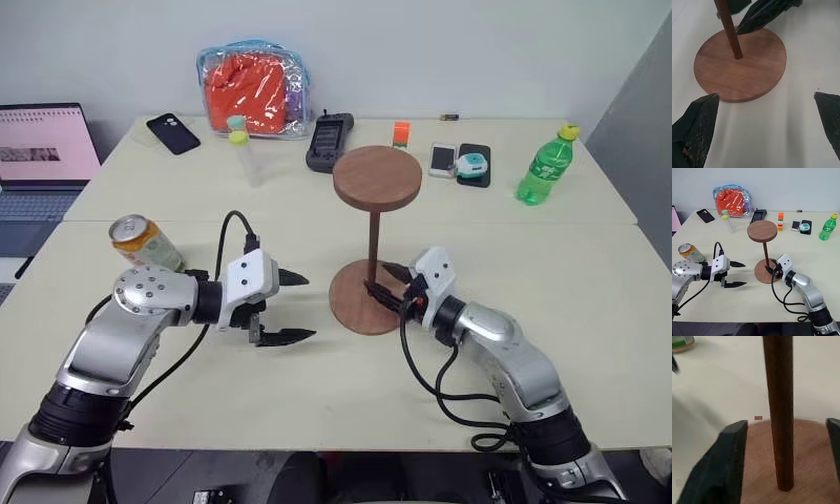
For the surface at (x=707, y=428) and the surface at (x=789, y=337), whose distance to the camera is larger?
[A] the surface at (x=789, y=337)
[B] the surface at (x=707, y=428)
B
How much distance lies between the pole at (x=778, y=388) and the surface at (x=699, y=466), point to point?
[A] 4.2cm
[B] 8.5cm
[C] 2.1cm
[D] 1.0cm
A
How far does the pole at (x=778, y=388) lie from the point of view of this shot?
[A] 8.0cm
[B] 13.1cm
A
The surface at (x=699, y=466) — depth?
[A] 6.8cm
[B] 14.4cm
A
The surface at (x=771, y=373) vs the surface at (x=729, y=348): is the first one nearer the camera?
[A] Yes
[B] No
A
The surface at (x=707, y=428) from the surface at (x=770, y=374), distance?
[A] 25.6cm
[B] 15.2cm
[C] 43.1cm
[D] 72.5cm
B
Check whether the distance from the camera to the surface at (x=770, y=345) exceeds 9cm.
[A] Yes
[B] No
B
